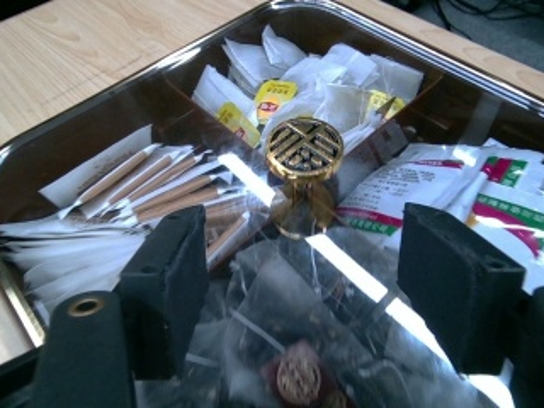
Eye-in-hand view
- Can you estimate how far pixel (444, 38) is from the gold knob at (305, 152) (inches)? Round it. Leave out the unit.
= 10
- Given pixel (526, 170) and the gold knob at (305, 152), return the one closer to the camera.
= gold knob at (305, 152)
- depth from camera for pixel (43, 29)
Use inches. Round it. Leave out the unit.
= 14
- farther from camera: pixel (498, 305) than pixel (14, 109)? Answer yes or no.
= no
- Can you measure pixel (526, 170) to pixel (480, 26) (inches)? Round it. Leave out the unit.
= 61
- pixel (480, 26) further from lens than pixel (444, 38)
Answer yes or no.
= yes
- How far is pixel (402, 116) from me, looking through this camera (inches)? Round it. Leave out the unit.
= 8
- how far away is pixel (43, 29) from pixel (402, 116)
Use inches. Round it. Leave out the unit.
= 14
